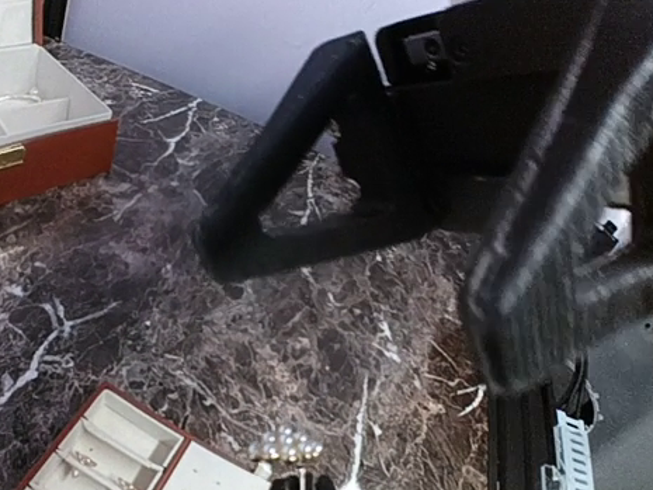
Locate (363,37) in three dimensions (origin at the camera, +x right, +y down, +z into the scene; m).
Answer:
(0.011, -0.059, 0.130)

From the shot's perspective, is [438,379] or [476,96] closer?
[476,96]

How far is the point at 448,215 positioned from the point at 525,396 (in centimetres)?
34.9

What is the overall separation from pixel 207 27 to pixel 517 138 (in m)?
0.619

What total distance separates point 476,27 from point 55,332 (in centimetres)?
29.9

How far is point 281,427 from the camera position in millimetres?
304

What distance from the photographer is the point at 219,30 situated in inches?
24.54

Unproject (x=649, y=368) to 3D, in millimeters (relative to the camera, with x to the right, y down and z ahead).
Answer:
(451, 170, 554)

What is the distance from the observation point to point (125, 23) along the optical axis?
64.1 centimetres

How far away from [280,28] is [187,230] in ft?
1.152

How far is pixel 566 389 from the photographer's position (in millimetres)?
453

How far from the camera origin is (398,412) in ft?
1.153

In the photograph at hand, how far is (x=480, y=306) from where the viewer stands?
4.8cm

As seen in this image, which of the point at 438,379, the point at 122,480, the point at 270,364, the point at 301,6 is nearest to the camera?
the point at 122,480

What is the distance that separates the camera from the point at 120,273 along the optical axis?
0.342m

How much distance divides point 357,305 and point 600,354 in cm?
33.9

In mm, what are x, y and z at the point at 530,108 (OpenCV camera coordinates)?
(51, -34, 110)

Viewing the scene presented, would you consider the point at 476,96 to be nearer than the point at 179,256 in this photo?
Yes

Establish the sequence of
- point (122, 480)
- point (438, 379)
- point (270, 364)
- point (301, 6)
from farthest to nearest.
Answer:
point (301, 6), point (438, 379), point (270, 364), point (122, 480)

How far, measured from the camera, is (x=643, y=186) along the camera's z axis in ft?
0.260

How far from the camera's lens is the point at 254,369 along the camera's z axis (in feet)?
1.083

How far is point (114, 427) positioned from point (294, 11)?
549mm

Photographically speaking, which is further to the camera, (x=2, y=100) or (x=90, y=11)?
(x=90, y=11)
